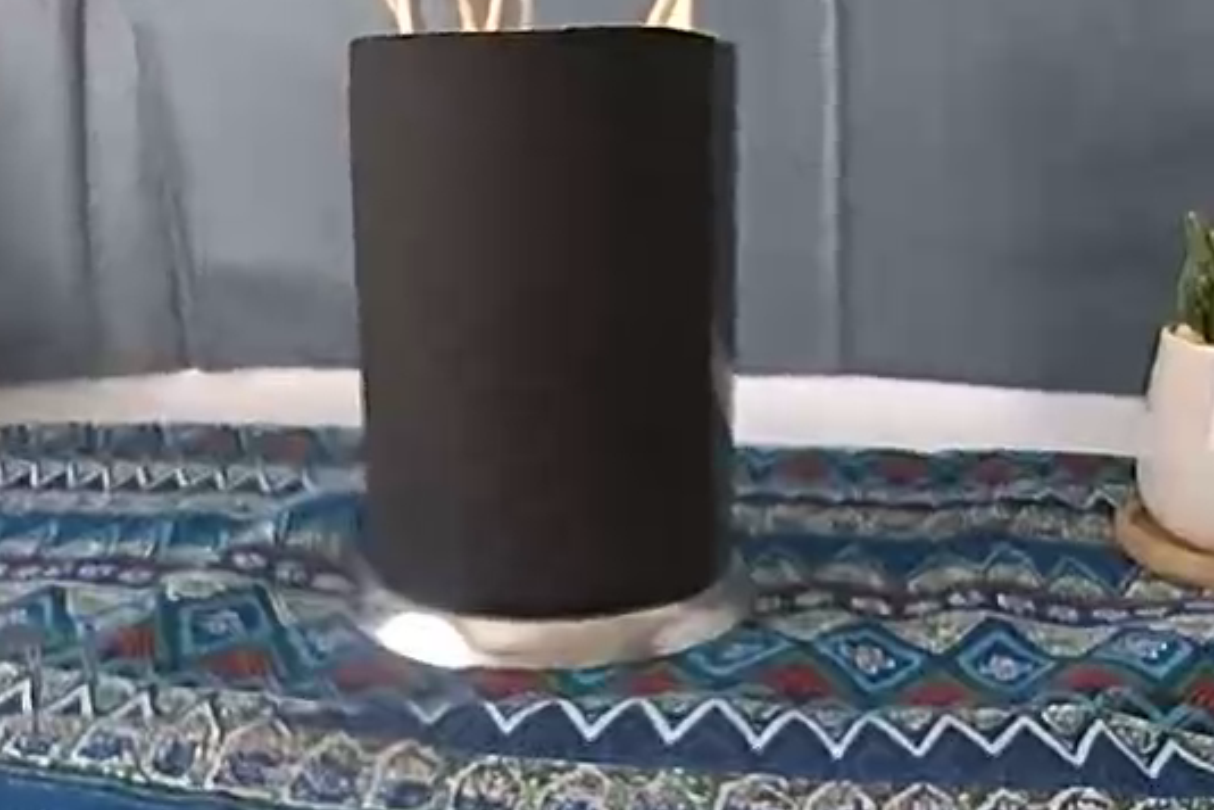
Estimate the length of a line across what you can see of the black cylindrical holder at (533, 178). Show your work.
Actual size ≈ 9.8 cm
Edge pixels: (360, 344), (728, 344)
Apparent size = 728 - 360 = 368 px
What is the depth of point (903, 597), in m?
0.414
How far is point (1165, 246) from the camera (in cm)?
60.3
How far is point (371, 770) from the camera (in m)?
0.303
